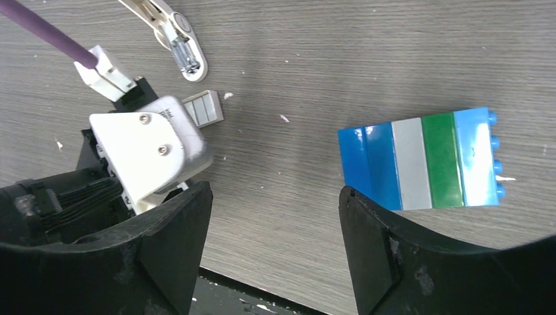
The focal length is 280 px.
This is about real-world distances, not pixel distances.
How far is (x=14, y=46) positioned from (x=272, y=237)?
1.508ft

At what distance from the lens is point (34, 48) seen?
0.389 metres

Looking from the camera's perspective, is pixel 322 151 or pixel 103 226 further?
pixel 322 151

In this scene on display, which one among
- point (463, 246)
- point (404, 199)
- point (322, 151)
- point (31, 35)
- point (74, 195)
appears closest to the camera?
point (463, 246)

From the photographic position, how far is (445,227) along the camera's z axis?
0.221 m

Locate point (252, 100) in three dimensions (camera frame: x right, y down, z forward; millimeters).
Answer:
(-26, -56, 272)

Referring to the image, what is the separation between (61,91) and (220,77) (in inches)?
9.89

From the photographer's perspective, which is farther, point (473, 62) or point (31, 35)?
point (31, 35)

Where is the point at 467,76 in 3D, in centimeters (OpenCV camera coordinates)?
(13.7, -6.0, 20.5)

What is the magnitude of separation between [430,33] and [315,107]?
103 millimetres

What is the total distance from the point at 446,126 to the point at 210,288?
28.2 centimetres

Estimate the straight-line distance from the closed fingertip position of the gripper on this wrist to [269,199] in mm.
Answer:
129

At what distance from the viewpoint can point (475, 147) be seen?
18.0 centimetres

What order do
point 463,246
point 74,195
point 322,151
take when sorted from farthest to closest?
point 322,151 > point 74,195 > point 463,246

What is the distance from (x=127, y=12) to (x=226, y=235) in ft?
0.902

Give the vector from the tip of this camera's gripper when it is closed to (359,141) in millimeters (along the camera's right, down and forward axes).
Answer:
(62, -29, 58)

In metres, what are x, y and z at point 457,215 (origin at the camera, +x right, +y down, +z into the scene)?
(0.137, 0.044, 0.217)

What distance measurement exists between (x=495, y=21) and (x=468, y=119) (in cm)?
7.8

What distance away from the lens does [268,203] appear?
10.94 inches

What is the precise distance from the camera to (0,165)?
0.451 meters

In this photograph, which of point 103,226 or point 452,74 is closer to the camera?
point 103,226

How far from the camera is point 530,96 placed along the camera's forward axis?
0.632 ft

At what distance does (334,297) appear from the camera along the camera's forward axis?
0.263m

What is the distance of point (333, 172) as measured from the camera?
25.0 centimetres

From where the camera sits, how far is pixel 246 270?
296 millimetres

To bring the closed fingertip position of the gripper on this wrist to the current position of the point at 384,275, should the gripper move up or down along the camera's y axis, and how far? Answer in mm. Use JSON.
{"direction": "down", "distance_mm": 19}

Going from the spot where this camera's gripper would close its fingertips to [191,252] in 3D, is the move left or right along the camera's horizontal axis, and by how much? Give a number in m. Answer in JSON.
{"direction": "left", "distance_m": 0.034}
